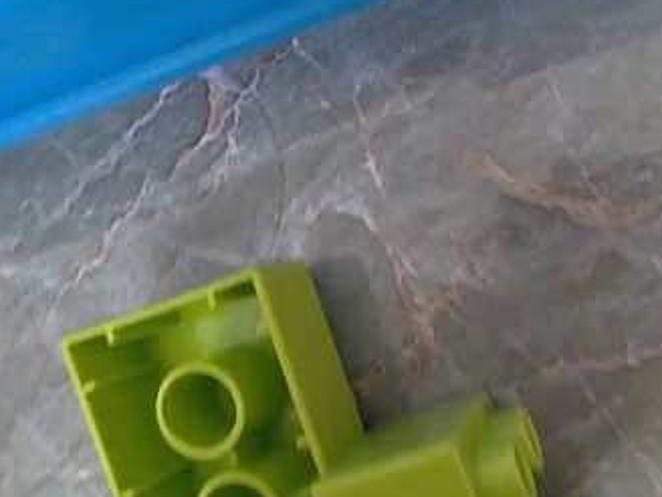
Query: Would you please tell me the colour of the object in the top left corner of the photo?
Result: The object in the top left corner is bright blue.
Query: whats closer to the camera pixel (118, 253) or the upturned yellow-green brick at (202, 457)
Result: the upturned yellow-green brick at (202, 457)
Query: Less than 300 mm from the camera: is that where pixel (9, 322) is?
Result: yes
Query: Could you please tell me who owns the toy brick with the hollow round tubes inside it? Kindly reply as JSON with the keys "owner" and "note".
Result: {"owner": null, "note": "I'm sorry, but I can't tell who owns the brick from a photo."}
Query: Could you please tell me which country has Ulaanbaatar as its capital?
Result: Ulaanbaatar is the capital of Mongolia.
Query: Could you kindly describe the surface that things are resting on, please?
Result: They are resting on a grey, marble-patterned surface with pale and pinkish-brown veins.
